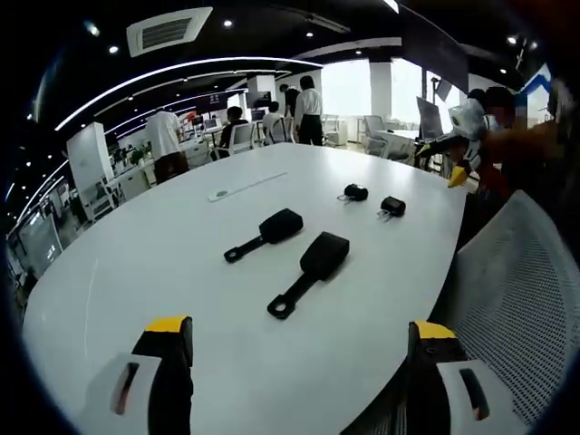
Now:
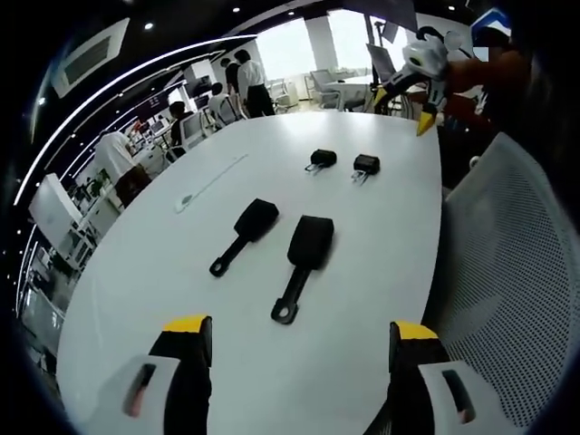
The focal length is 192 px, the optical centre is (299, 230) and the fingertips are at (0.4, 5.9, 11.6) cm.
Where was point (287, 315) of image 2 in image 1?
[284, 311]
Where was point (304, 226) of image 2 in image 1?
[322, 240]
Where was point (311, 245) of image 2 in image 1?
[324, 258]
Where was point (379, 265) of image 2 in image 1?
[382, 291]
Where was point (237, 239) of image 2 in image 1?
[258, 237]
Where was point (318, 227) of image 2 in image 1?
[335, 244]
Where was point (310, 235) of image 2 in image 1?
[325, 249]
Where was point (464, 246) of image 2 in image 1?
[466, 291]
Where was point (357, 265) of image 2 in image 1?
[362, 285]
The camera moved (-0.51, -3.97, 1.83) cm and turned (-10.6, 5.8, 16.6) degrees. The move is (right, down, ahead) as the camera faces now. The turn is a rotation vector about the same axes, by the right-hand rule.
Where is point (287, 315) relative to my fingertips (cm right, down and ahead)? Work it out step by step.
Same point in image 1: (284, 311)
Lens distortion: small
Corrected for the turn = (284, 311) rotated by (10.6, -5.8, -16.6) degrees = (284, 276)
Parallax in y = 276 − 315 = -39 px
Pixels from centre = 276 − 230 = 46 px
Depth = (focal length × move down − pixels from centre × move ahead) ÷ parallax = (192 × (-3.97) − 46 × 1.83) ÷ (-39) = (-762.24 − 84.18) ÷ (-39) = -846.42 ÷ (-39) = 21.7 cm
Right of the camera ≈ -1.4 cm
Down from the camera ≈ 10.3 cm
From the fingertips = (right, down, depth) − fingertips = (-1.4, 10.3, 21.7) − (0.4, 5.9, 11.6) = (-1.8, 4.4, 10.1) cm
Between the fingers? no
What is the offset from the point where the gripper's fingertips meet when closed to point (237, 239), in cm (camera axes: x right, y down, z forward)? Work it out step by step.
Same point in image 1: (258, 237)
Lens distortion: small
Corrected for the turn = (258, 237) rotated by (10.6, -5.8, -16.6) degrees = (236, 216)
Parallax in y = 216 − 239 = -23 px
Pixels from centre = 216 − 230 = -14 px
Depth = (focal length × move down − pixels from centre × move ahead) ÷ parallax = (192 × (-3.97) − (-14) × 1.83) ÷ (-23) = (-762.24 − (-25.62)) ÷ (-23) = -736.62 ÷ (-23) = 32.0 cm
Right of the camera ≈ -10.7 cm
Down from the camera ≈ 1.6 cm
From the fingertips = (right, down, depth) − fingertips = (-10.7, 1.6, 32.0) − (0.4, 5.9, 11.6) = (-11.1, -4.3, 20.4) cm
Between the fingers? no
